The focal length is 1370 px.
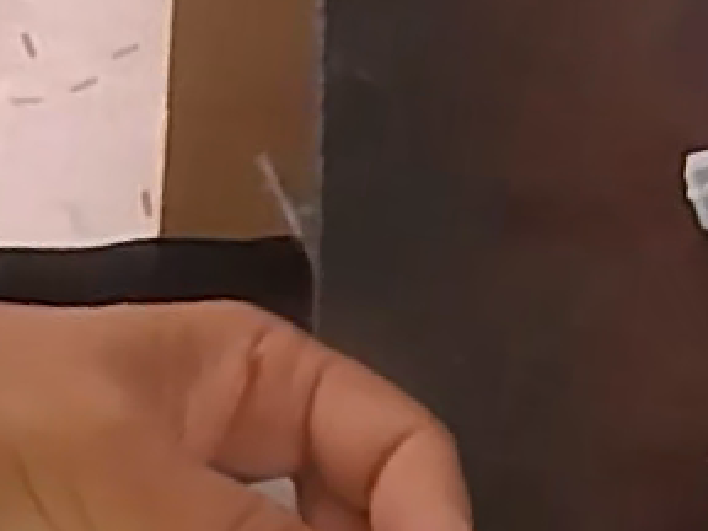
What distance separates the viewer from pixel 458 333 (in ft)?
0.995

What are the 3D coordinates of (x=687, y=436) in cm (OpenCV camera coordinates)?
(7.2, 3.7, 29.3)

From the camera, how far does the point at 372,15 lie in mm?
314

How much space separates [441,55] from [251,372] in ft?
0.303

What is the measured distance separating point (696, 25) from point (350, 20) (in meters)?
0.080

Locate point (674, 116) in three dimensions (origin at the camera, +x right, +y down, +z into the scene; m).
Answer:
(0.073, -0.034, 0.305)

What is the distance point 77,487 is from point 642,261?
0.136 meters

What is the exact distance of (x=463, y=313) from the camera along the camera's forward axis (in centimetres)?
30.4

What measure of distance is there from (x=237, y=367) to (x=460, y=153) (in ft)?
0.260

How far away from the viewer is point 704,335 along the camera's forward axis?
0.298m

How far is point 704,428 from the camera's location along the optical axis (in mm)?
293

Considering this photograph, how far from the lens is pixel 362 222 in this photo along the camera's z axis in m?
0.308

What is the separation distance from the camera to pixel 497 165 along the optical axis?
30.8 centimetres

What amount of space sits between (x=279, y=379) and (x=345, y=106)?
0.076m

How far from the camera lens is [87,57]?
110.5 centimetres

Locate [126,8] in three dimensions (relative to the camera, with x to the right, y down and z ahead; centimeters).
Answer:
(-18.0, -20.5, 110.6)

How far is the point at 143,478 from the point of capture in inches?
8.97

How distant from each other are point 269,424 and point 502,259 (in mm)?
72
